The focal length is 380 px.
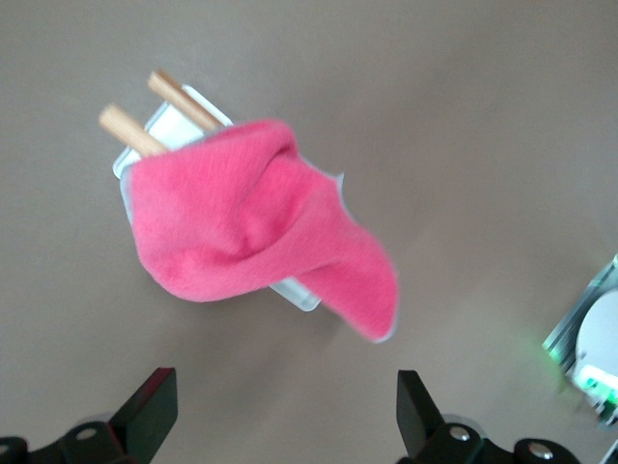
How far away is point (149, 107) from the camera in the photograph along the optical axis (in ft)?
1.114

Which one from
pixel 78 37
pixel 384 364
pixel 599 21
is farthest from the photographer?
pixel 599 21

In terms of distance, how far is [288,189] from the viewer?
25.0 cm

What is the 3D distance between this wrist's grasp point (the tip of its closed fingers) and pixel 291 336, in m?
0.250

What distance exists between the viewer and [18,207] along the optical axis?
1.043 ft

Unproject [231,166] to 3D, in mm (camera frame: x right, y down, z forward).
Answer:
(-49, -42, 228)

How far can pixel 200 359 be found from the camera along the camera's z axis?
0.382 metres

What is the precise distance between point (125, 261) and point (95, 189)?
0.229ft

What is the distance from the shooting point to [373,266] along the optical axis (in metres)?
0.271

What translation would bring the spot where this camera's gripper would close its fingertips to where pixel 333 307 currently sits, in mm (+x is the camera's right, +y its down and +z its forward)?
(26, -9, 115)

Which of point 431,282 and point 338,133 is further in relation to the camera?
point 431,282

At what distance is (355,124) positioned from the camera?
403mm

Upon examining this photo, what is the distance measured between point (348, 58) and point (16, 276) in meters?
0.376

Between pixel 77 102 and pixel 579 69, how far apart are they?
1.937 feet

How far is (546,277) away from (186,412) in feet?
1.606

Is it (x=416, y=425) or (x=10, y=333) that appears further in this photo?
(x=10, y=333)

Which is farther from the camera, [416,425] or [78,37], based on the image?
[78,37]

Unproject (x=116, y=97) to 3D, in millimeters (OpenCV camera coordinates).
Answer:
(-174, -124, 331)

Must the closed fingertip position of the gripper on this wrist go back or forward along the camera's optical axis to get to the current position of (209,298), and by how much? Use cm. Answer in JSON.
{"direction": "forward", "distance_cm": 8.8}

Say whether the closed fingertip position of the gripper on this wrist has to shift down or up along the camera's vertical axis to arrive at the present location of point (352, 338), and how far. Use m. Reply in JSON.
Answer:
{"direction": "down", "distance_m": 0.057}

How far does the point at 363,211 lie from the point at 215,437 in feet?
0.955

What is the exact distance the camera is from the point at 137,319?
358 millimetres

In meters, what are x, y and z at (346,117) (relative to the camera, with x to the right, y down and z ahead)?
(0.036, -0.126, 0.399)

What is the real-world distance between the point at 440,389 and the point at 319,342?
0.616 ft

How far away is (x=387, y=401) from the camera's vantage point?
459 millimetres

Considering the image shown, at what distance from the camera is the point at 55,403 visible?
344mm

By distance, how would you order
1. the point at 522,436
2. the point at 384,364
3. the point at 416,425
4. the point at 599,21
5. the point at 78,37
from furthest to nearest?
1. the point at 522,436
2. the point at 599,21
3. the point at 384,364
4. the point at 78,37
5. the point at 416,425
